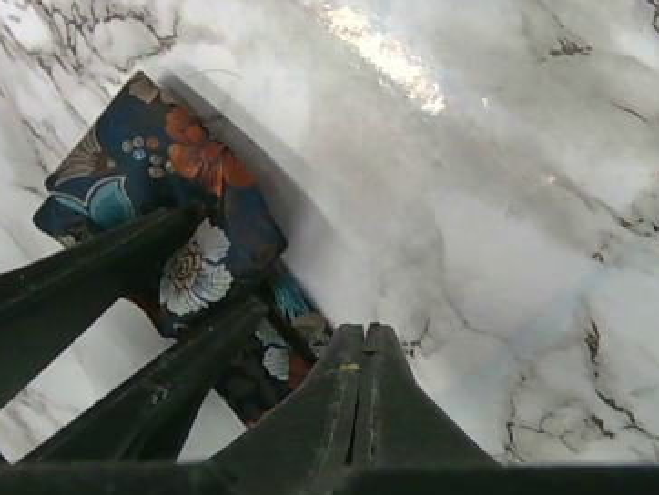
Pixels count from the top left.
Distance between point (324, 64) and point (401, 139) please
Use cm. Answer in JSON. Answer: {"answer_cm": 2.6}
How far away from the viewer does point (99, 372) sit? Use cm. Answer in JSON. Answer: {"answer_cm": 25.4}
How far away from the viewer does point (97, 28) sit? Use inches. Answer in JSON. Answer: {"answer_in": 8.1}
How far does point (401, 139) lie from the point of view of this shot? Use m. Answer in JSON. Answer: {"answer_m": 0.166}
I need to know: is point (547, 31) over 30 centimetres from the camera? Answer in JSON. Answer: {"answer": false}
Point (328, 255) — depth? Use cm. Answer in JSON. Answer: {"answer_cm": 18.7}
